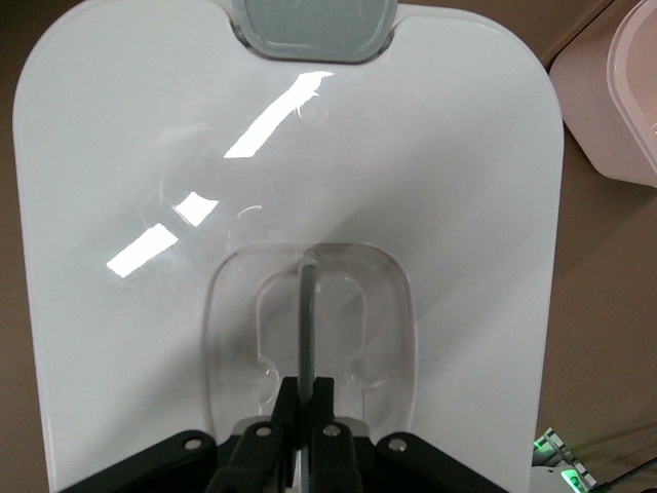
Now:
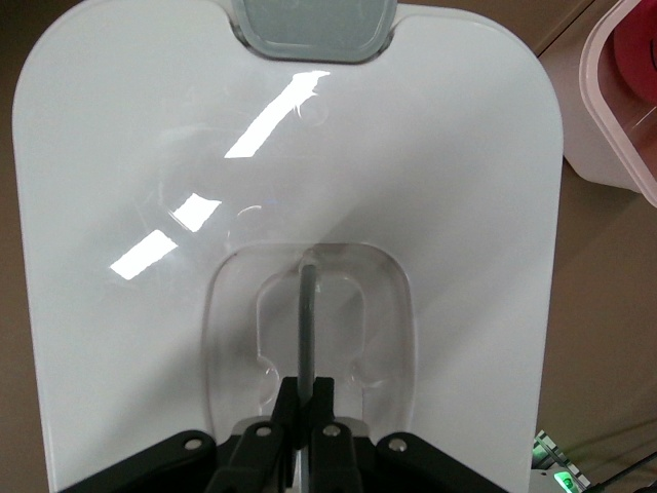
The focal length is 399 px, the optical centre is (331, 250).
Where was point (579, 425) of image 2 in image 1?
[587, 424]
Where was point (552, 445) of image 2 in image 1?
[560, 443]
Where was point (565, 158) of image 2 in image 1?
[583, 155]
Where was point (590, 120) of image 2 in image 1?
[616, 113]
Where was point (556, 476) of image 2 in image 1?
[563, 473]
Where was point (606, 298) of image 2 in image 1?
[619, 297]
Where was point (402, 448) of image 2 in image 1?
on the gripper
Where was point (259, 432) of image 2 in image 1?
on the gripper
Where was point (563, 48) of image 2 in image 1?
[589, 40]
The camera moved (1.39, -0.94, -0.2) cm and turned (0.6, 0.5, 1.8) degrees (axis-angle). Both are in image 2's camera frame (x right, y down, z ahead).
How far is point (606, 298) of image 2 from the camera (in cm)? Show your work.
In image 1: (619, 297)
Lens distortion: small
Without the rotation = (619, 297) rotated by (-0.6, -0.5, -1.8) degrees = (615, 292)
Parallax in x = 615 - 606 = 9 px, too small to triangulate
Depth ~ 60.6 cm
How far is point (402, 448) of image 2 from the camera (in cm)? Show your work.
In image 1: it moves with the camera, so can't triangulate
Depth ~ 10.7 cm
